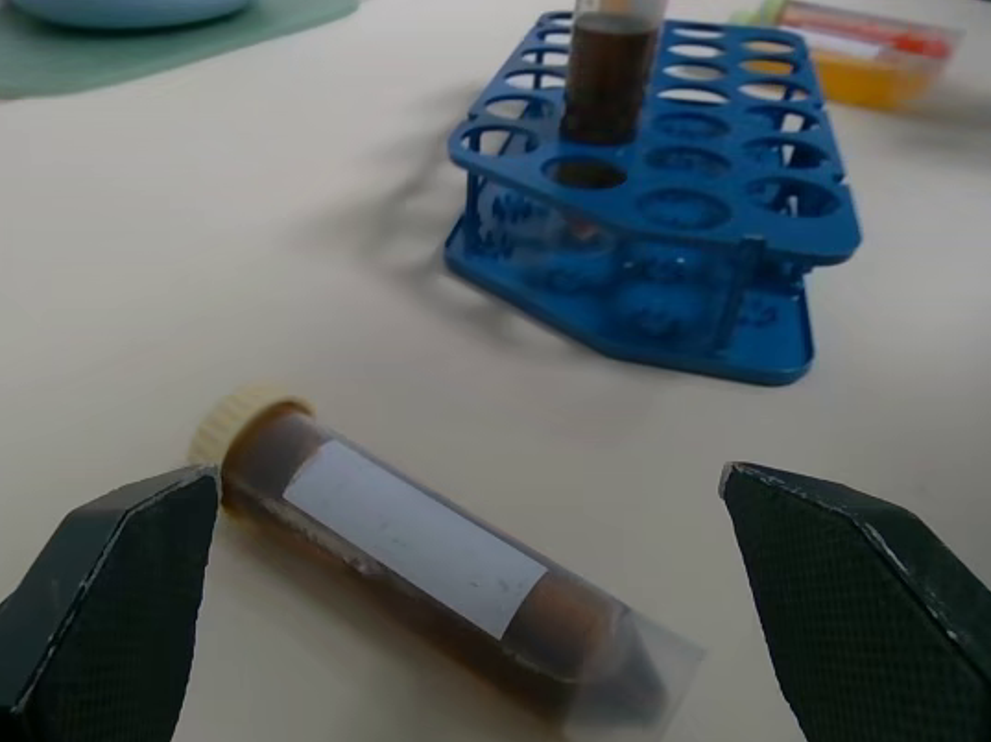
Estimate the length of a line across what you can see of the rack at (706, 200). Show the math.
True size ~ 12.5 cm
Edge pixels: (468, 181), (857, 213)
Size in pixels = sqrt((857 - 468)**2 + (213 - 181)**2) = 390 px
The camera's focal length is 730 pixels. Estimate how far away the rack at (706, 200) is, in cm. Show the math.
Distance from the camera = focal length * true size / size in pixels = 730 * 12.5 / 390 = 23.4 cm
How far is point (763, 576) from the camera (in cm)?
9.1
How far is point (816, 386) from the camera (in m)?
0.230
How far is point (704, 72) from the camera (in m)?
0.331
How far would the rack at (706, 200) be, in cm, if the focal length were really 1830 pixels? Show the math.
Distance from the camera = focal length * true size / size in pixels = 1830 * 12.5 / 390 = 58.7 cm
